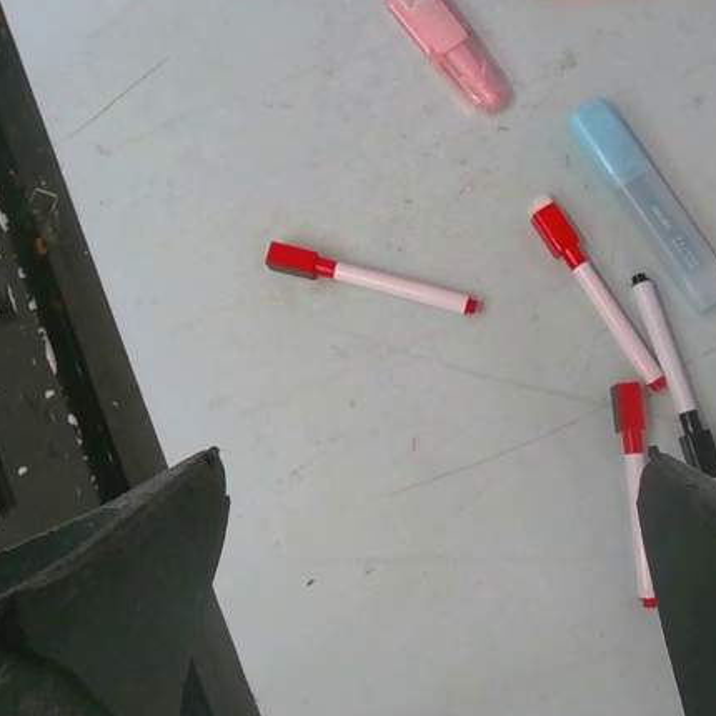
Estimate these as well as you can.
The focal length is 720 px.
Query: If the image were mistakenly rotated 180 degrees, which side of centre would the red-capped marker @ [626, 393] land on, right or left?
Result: left
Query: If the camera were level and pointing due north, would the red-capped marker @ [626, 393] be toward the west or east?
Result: east
